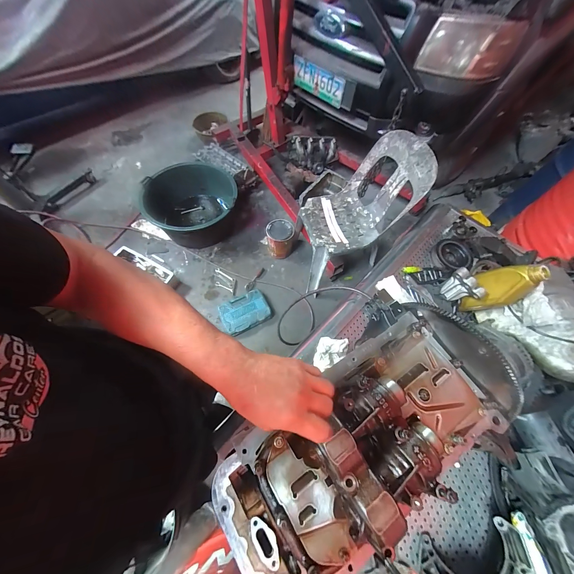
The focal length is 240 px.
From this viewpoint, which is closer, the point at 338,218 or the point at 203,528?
the point at 203,528

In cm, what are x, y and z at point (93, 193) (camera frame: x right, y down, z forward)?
(-156.1, -75.3, 197.0)

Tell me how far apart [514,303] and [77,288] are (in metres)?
0.96

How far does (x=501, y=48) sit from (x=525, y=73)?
364mm

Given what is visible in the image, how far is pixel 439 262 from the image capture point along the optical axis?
875 millimetres

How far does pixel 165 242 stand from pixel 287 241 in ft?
2.89

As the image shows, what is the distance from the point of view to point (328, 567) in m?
0.31

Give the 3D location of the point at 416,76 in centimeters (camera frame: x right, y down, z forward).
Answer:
(59.1, -96.3, 111.4)

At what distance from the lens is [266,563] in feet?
1.07

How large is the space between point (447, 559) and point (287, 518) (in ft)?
1.71

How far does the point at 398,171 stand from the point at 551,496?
1.10 m

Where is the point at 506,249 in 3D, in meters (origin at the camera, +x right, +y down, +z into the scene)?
(0.793, -0.136, 0.879)

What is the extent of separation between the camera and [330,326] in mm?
774

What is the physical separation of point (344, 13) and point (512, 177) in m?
1.65

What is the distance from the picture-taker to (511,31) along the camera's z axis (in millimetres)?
964

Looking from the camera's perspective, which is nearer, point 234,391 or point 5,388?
point 5,388

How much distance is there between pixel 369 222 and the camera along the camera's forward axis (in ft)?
4.20

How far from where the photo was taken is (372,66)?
1.42 metres

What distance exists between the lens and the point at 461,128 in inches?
49.90

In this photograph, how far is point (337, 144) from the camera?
1.80m

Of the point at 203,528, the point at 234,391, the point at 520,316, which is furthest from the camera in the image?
the point at 203,528

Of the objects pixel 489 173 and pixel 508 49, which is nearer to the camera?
pixel 508 49

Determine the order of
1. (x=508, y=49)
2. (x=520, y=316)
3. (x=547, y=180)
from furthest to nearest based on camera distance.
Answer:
(x=547, y=180) > (x=508, y=49) > (x=520, y=316)
